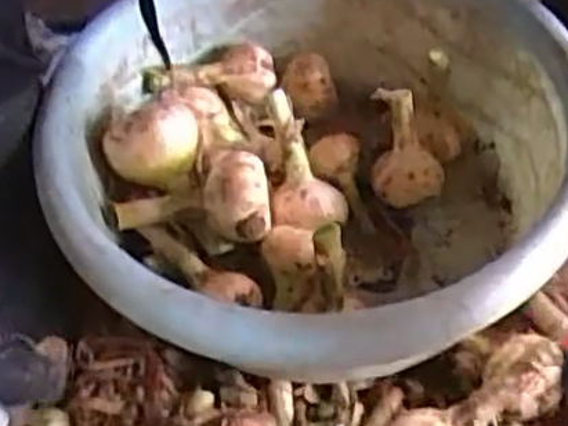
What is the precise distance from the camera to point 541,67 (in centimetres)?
55.6

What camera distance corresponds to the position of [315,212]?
567 millimetres

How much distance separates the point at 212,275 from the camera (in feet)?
1.784

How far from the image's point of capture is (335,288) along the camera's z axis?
0.507 m

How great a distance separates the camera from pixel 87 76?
1.885 feet

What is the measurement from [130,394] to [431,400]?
0.186 metres

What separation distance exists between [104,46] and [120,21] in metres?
0.020

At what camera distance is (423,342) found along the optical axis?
425mm

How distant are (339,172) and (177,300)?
0.205 meters

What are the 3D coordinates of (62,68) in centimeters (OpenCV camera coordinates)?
(-13.6, -8.9, 55.9)

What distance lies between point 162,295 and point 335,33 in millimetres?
305

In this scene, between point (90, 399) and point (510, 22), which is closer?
point (90, 399)

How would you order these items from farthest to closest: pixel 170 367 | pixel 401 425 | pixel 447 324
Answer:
pixel 170 367
pixel 401 425
pixel 447 324

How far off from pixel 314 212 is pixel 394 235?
2.57 inches

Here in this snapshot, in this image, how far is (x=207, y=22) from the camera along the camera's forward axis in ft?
2.106

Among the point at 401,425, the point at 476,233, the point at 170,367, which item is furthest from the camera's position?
the point at 476,233

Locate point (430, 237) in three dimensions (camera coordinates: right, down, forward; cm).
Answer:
(10.1, 1.7, 60.1)

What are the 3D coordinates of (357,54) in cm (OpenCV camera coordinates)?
(5.6, -12.1, 67.7)

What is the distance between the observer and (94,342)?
550 mm

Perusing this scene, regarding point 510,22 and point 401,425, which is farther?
point 510,22

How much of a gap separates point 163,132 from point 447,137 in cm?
20.5

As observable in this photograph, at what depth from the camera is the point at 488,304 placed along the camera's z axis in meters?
0.426

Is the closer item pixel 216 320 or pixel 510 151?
pixel 216 320
